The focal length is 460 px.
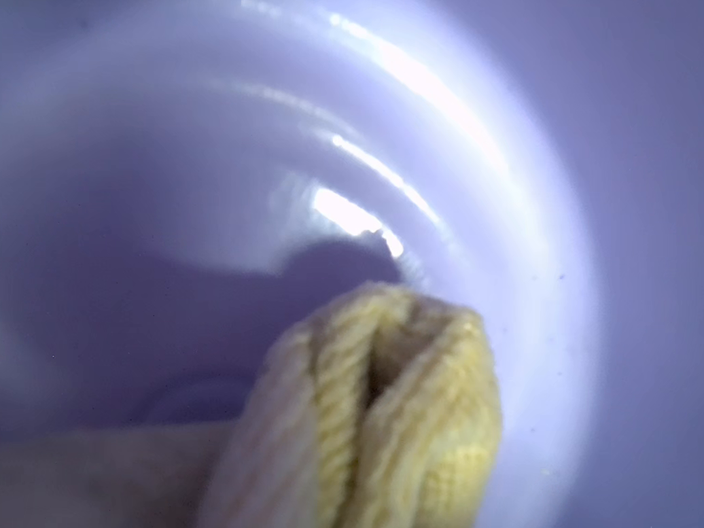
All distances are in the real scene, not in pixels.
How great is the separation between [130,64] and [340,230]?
41 mm

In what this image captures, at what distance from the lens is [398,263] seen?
0.090 m

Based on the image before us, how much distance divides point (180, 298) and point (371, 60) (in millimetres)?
51

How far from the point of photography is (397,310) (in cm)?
7.9

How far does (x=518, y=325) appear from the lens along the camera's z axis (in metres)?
0.095

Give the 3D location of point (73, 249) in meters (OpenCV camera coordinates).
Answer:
(-0.045, -0.002, 0.079)

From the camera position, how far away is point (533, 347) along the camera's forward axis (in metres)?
0.097

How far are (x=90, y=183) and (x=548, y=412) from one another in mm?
100

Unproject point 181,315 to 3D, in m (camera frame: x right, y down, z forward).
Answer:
(-0.029, 0.009, 0.082)

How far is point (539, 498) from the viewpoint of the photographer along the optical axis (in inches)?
4.18

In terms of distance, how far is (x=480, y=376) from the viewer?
0.076 meters

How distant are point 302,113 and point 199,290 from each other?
34 mm

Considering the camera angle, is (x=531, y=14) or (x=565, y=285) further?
(x=565, y=285)

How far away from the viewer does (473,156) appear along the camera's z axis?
8.6 centimetres

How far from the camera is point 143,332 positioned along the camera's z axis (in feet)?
0.266

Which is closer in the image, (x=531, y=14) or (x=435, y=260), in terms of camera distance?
(x=531, y=14)

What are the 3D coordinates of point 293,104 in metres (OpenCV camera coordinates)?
(-0.010, -0.025, 0.081)

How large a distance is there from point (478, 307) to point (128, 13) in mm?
76

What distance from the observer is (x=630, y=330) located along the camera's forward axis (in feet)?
0.294

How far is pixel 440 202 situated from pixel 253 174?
35 mm
